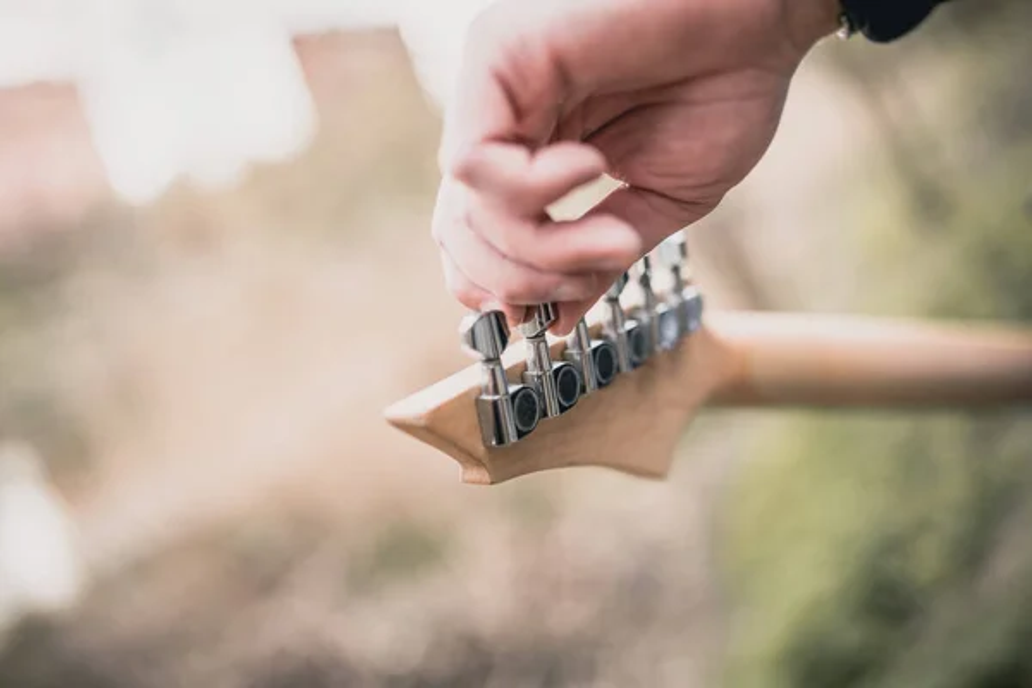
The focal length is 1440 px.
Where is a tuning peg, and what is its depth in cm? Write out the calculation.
Location: (496, 389)
Opposite edges: (479, 313), (515, 441)
Size in pixels = sqrt((515 - 479)**2 + (441 - 313)**2) = 133 px
Real size ~ 4.1 cm
Distance = focal length * real size / size in pixels = 1440 * 4.1 / 133 = 44.4 cm
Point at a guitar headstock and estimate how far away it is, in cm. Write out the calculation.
Location: (611, 386)
Opposite edges: (398, 427), (718, 344)
Size in pixels = sqrt((718 - 398)**2 + (427 - 344)**2) = 331 px
Real size ~ 11.3 cm
Distance = focal length * real size / size in pixels = 1440 * 11.3 / 331 = 49.2 cm
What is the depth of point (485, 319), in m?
0.427
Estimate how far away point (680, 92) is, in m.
0.432
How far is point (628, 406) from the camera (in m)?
0.524
